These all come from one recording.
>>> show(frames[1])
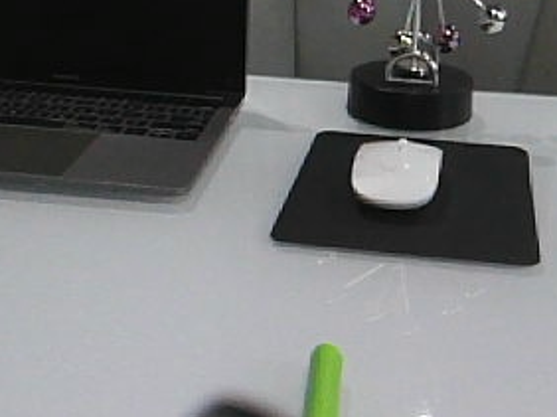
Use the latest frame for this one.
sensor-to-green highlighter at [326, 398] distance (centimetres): 42.0
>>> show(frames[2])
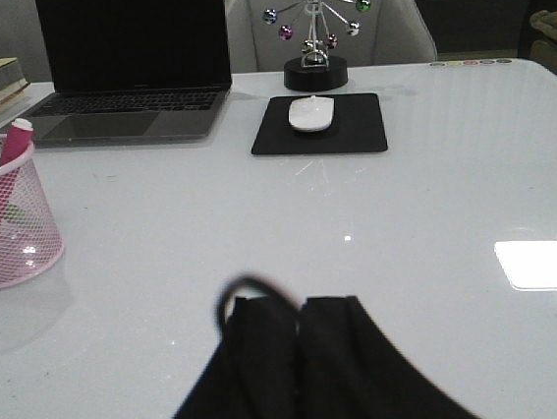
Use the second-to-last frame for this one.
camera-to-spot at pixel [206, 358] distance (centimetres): 47.2
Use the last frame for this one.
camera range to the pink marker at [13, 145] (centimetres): 38.7
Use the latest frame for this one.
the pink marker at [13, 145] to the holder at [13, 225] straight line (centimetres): 6.2
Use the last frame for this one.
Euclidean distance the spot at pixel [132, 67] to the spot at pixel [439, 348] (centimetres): 68.0
